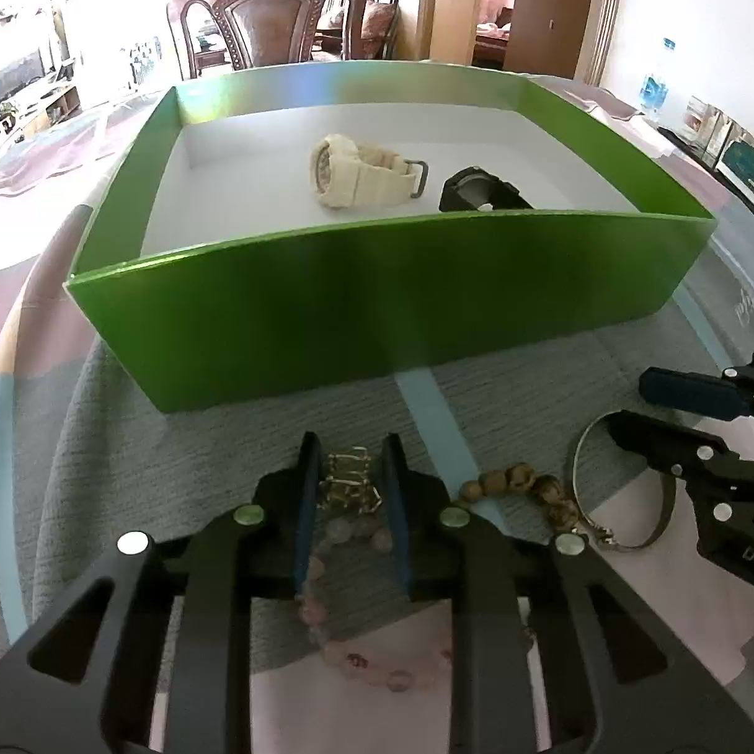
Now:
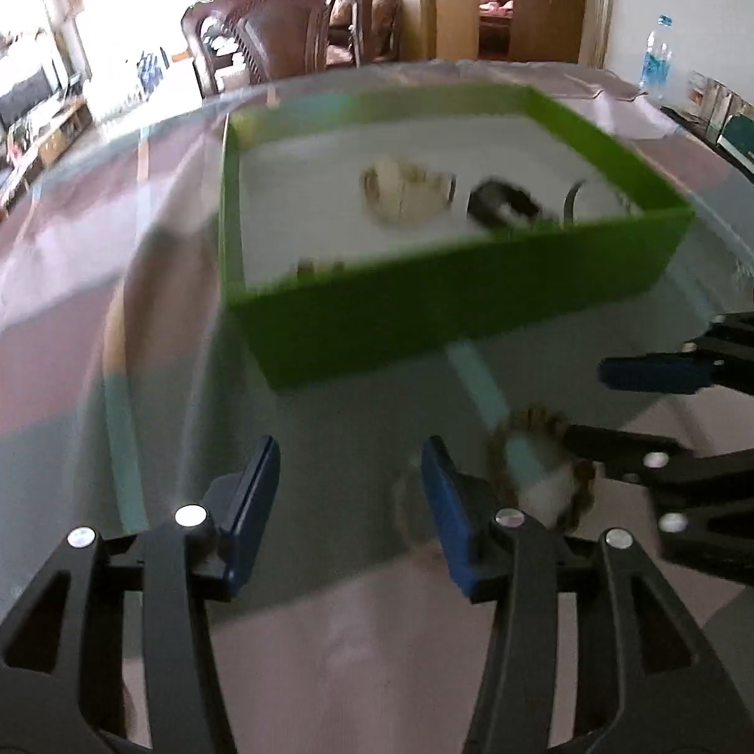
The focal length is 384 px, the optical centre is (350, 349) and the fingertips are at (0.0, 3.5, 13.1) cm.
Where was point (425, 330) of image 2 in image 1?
[368, 344]
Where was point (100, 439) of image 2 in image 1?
out of view
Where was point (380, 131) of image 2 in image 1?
[346, 113]
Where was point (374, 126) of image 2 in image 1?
[340, 108]
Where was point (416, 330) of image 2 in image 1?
[355, 343]
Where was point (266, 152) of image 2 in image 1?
[209, 129]
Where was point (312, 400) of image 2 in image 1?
[211, 429]
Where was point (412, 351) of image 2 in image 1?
[350, 375]
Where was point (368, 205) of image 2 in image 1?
[318, 189]
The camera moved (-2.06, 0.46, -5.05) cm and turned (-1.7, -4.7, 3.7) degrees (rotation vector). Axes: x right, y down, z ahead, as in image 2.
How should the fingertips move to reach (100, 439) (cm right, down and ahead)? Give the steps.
Match in image 1: out of view, so can't triangulate
Estimated depth ≈ 17.0 cm
Right of the camera ≈ -13.5 cm
Down from the camera ≈ 4.9 cm
Offset = (right, down, depth) − fingertips = (-13.5, 4.9, 17.0) − (0.0, 3.5, 13.1) = (-13.5, 1.4, 3.9) cm
Would closing now pinch that exact spot? no
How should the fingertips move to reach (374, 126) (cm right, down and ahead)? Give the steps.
Match in image 1: (340, 108)
Lens distortion: too large to triangulate
Estimated depth ≈ 28.1 cm
Right of the camera ≈ 2.0 cm
Down from the camera ≈ -18.6 cm
Offset = (right, down, depth) − fingertips = (2.0, -18.6, 28.1) − (0.0, 3.5, 13.1) = (2.0, -22.1, 15.0) cm
Would closing now pinch that exact spot? no
